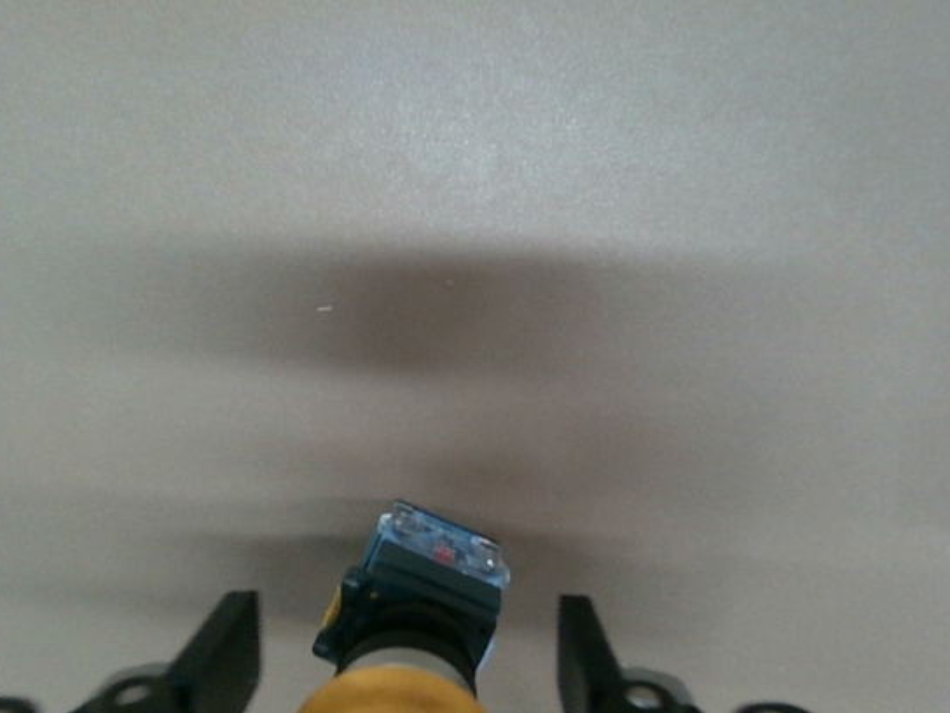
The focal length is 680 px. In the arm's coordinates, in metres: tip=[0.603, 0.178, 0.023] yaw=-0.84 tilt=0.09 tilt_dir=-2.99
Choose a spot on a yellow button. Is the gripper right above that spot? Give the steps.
Yellow button: at (400, 692)
Spot straight below the gripper: (424, 571)
Error right in the picture ≈ 0.003 m
Error up in the picture ≈ 0.018 m, after correcting for the viewing angle (in raw pixels, the point is below the landing spot)
Picture right, in the arm's axes = (cos(yaw), sin(yaw)) = (cos(-0.84), sin(-0.84)) = (0.667, -0.745)
Picture up, in the arm's axes = (-sin(yaw), cos(yaw)) = (0.745, 0.667)
Move = error right × picture right + error up × picture up = 0.003 × (0.667, -0.745) + 0.018 × (0.745, 0.667) = (0.015, 0.010) m
New position = tip + move = (0.603, 0.178) + (0.015, 0.010) = (0.618, 0.188) m
Length of the move = √(0.015² + 0.010²) = 0.018 m
Lined up (within 0.02 m)? 0.018 < 0.02, so yes
